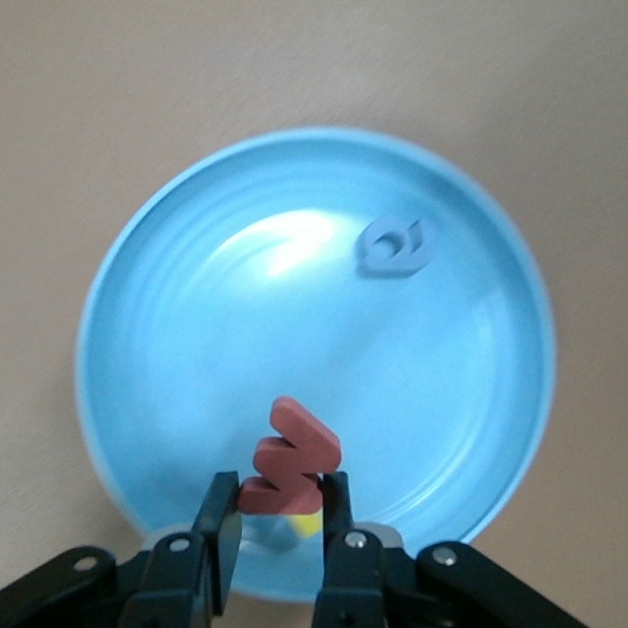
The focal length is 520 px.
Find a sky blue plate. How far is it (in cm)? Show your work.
Pixel: (178, 388)
Endpoints: (78, 333), (554, 345)
Apparent span = sqrt((554 - 78)^2 + (345 - 333)^2) = 476 px
True span: about 19.6 cm
Distance = focal length * true span / apparent span = 520 * 19.6 / 476 = 21.4 cm
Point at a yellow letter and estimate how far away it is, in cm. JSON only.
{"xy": [310, 524], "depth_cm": 21.9}
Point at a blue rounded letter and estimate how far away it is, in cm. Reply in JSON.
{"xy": [394, 243], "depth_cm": 23.0}
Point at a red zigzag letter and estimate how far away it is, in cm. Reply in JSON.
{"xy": [289, 468], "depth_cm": 13.8}
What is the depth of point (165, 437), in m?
0.23
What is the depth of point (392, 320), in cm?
23.6
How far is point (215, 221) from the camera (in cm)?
22.2
